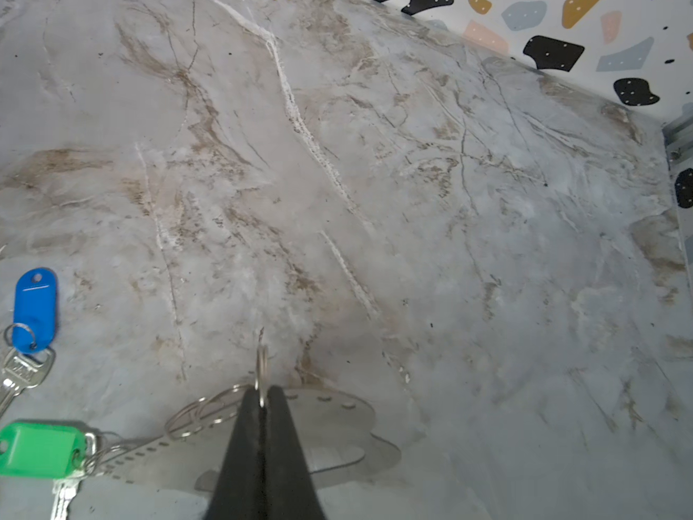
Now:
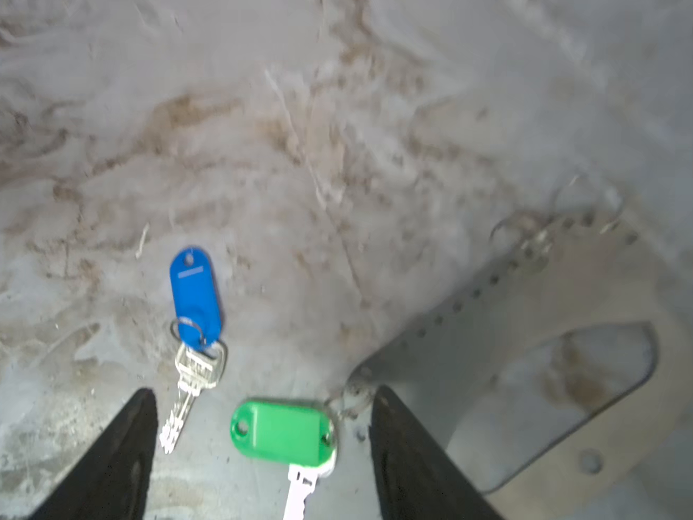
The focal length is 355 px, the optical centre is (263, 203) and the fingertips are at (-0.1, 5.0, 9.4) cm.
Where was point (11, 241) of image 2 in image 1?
out of view
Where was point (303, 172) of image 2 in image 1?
[149, 220]
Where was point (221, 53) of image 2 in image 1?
[103, 124]
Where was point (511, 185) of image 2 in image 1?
[287, 248]
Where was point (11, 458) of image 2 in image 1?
out of view
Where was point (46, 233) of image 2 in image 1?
out of view
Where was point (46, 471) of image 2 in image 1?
out of view
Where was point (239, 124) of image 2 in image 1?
[106, 178]
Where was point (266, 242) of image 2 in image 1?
[109, 269]
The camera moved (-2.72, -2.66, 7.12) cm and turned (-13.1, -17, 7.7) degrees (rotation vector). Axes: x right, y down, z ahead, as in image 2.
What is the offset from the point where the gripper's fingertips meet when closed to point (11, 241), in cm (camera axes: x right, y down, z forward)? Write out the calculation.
In image 1: out of view, so can't triangulate
Depth by eye ≈ 21.8 cm
Right of the camera ≈ -15.5 cm
Down from the camera ≈ 2.1 cm
From the fingertips = (right, down, depth) - fingertips = (-15.5, 2.1, 21.8) - (-0.1, 5.0, 9.4) = (-15.4, -2.9, 12.4) cm
Between the fingers? no
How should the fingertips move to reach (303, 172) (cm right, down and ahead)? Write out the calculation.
In image 1: (149, 220)
Lens distortion: small
With the camera's turn undone = (149, 220) rotated by (13.1, 17, -7.7) degrees = (255, 147)
Parallax in x = 255 - 303 = -48 px
Pixels from centre = 255 - 263 = -8 px
Depth = (focal length * move right - pixels from centre * move ahead) / parallax = (355 * (-2.72) - (-8) * 7.12) / (-48) = (-965.6 - (-56.96)) / (-48) = -908.64 / (-48) = 18.9 cm
Right of the camera = (x - centre x) * depth / focal length = (303 - 263) * 18.9 / 355 = 2.1 cm
Down from the camera = (y - centre y) * depth / focal length = (172 - 203) * 18.9 / 355 = -1.7 cm
From the fingertips = (right, down, depth) - fingertips = (2.1, -1.7, 18.9) - (-0.1, 5.0, 9.4) = (2.2, -6.7, 9.5) cm
Between the fingers? no
